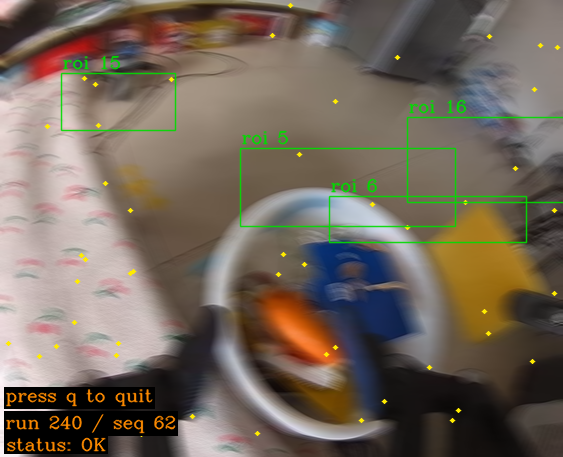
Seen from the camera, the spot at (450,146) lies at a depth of 114 cm.
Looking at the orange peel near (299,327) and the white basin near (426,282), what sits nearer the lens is the orange peel.
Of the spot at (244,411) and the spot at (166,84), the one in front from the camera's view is the spot at (244,411).
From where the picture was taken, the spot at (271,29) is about 101 cm away.
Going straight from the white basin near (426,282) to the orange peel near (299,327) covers 13 cm.
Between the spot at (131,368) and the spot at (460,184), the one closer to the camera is the spot at (131,368).
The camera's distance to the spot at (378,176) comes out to 75 cm.
